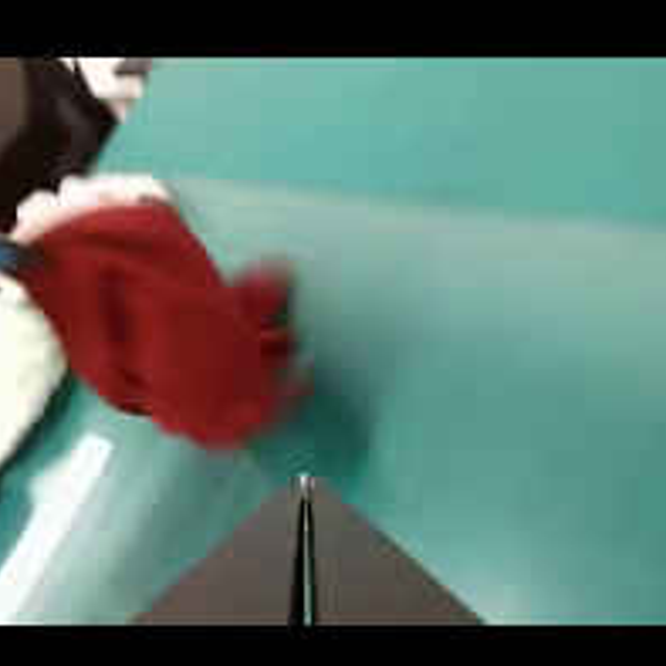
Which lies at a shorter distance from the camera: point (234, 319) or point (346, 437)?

Point (234, 319).

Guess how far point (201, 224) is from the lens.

863 mm.

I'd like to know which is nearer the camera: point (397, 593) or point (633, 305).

Point (397, 593).

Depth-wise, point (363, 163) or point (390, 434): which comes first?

Point (390, 434).

